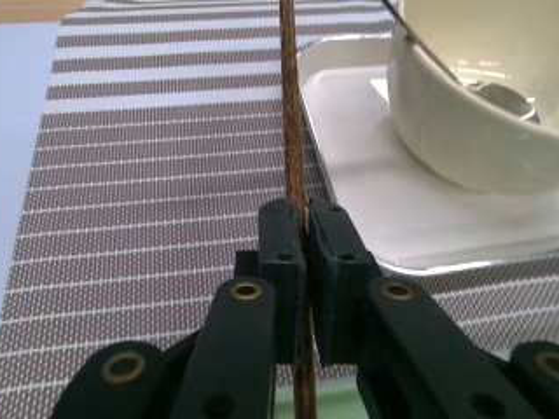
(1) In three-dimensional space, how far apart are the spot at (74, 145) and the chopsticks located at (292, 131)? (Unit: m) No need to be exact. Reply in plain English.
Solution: The 3D distance between the spot at (74, 145) and the chopsticks located at (292, 131) comes to 0.13 metres.
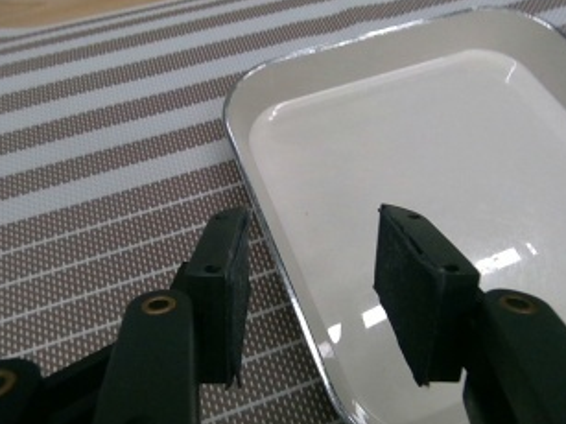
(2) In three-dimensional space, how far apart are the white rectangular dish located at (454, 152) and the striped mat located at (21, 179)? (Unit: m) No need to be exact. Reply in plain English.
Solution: The 3D distance between the white rectangular dish located at (454, 152) and the striped mat located at (21, 179) comes to 0.17 metres.
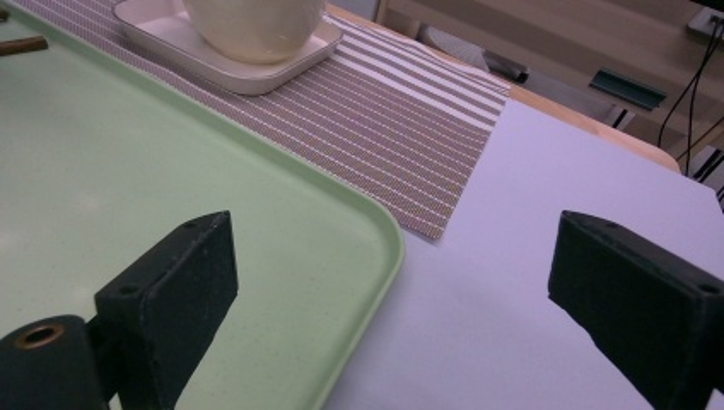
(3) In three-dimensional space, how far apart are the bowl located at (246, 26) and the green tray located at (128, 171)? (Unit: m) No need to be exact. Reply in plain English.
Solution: The 3D distance between the bowl located at (246, 26) and the green tray located at (128, 171) comes to 0.13 metres.
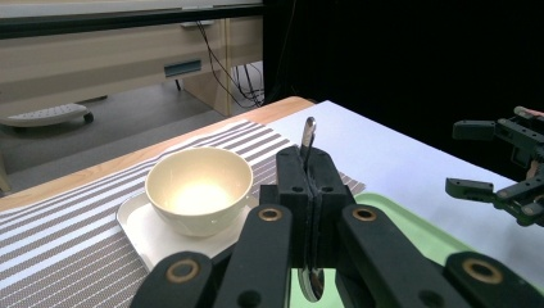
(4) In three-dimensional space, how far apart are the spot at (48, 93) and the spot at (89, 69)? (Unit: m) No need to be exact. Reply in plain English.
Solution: The 3D distance between the spot at (48, 93) and the spot at (89, 69) comes to 0.18 metres.
